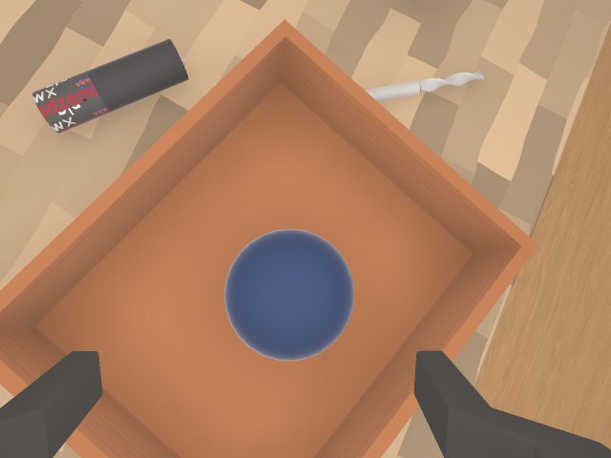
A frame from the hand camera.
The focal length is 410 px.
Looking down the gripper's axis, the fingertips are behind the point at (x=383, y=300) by ten centimetres.
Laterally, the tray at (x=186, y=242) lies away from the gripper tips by five centimetres to the left.
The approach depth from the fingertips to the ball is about five centimetres.
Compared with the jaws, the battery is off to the left.
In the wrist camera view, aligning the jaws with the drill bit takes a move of eight centimetres to the right and nine centimetres up.
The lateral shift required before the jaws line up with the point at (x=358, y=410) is four centimetres to the right.
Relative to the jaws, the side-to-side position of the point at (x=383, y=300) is five centimetres to the right.
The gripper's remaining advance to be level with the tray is ten centimetres.
